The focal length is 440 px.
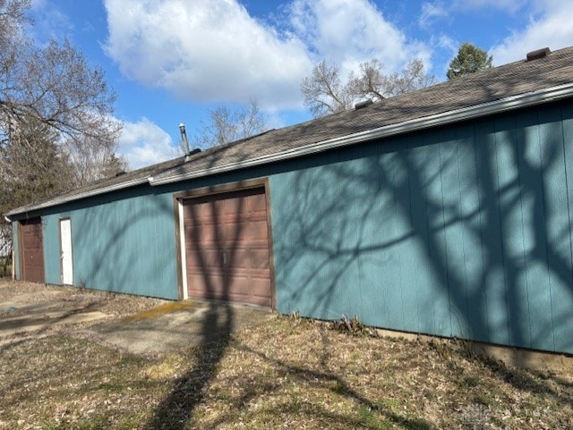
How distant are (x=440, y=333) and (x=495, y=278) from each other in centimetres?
98

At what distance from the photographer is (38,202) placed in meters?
16.2

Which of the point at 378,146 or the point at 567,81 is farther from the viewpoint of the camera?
the point at 378,146

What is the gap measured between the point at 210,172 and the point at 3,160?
9.87m

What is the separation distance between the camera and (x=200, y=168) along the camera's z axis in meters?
8.98

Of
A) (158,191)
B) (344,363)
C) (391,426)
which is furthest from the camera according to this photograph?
(158,191)

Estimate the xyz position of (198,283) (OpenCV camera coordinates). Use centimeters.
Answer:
(-188, 147, 945)

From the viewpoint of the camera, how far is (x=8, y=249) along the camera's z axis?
21.5 metres

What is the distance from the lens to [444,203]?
5.37 m

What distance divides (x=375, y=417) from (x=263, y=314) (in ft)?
13.5

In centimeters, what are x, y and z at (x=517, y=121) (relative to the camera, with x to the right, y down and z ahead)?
(250, -102, 480)

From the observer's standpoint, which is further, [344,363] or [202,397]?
[344,363]

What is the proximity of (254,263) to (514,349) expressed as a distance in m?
4.52

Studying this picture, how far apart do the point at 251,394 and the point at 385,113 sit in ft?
16.4

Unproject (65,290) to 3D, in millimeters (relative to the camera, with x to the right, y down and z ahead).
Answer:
(-6582, 2270, 13219)

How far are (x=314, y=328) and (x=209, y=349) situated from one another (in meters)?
1.61

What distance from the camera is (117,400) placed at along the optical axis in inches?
171

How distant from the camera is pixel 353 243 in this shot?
6391 mm

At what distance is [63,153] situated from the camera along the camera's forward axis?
2212cm

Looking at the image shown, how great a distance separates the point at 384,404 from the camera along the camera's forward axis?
12.9ft

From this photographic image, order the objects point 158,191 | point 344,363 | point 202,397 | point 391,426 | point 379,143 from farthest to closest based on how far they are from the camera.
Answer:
point 158,191
point 379,143
point 344,363
point 202,397
point 391,426

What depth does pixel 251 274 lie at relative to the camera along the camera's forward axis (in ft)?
26.9

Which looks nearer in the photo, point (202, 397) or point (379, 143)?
point (202, 397)
